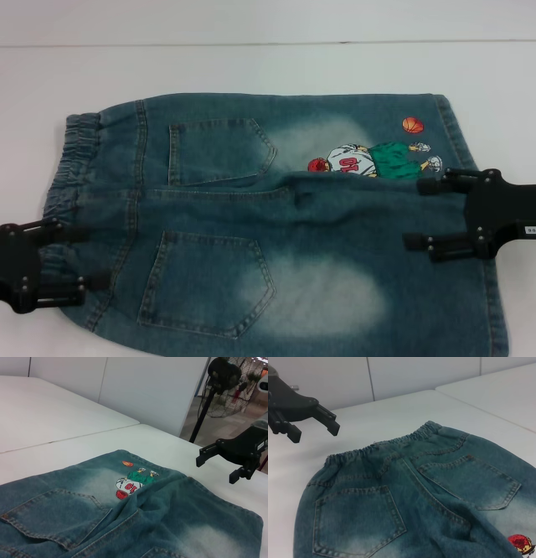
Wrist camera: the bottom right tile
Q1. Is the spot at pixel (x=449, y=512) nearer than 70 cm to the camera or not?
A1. yes

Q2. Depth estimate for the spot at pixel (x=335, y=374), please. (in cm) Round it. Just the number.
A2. 82

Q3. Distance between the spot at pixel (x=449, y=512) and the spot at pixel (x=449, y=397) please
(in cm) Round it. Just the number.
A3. 56

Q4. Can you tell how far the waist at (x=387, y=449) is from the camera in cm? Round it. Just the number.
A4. 53

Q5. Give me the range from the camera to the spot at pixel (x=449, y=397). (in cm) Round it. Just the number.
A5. 85

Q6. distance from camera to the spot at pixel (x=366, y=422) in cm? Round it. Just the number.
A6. 73

